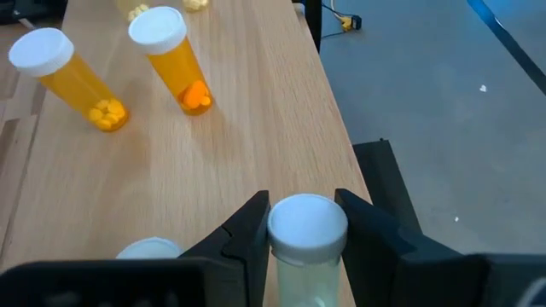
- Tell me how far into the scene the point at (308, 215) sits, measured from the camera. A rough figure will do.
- ~0.09 m
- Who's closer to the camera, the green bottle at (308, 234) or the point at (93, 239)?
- the green bottle at (308, 234)
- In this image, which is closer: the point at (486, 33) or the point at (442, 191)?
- the point at (442, 191)
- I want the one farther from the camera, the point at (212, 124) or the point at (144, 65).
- the point at (144, 65)
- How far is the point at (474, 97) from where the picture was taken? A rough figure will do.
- ~1.34 m
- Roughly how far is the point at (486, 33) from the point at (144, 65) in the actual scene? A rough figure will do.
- ~1.91 m
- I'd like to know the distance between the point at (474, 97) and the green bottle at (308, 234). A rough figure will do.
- ~1.60 m
